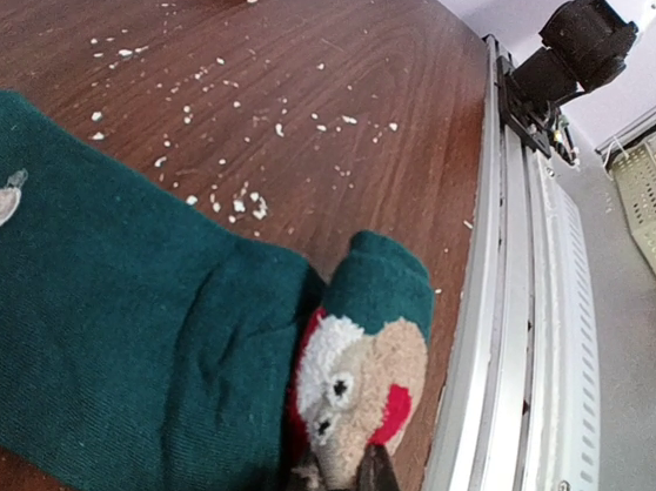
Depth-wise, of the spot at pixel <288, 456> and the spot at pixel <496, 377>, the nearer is the spot at pixel <288, 456>.
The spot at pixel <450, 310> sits 166 mm from the camera.
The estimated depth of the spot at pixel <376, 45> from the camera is 261 mm.
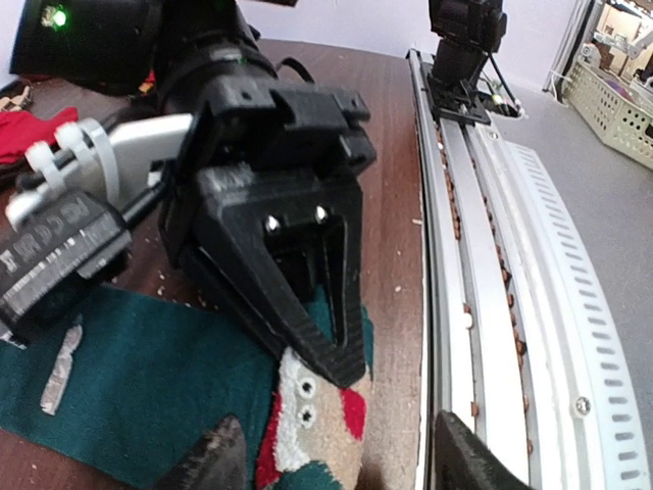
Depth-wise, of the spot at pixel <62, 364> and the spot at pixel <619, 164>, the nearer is the spot at pixel <62, 364>.
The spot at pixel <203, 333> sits 145 mm from the camera.
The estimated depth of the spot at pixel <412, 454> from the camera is 122 mm.
